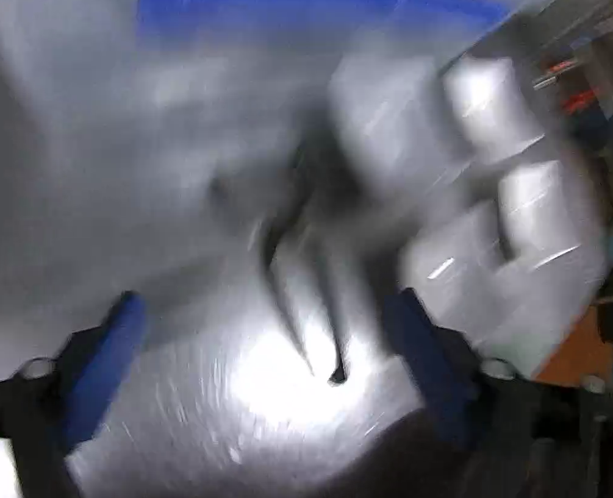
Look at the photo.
the spot at pixel (20, 39) vs the spot at pixel (536, 395) depth delta: 3.7 in
the spot at pixel (527, 60) vs the spot at pixel (62, 211) depth delta: 10.7 in
the spot at pixel (271, 255) depth estimate: 8.8 in
estimated depth of the spot at pixel (251, 280): 8.5 in
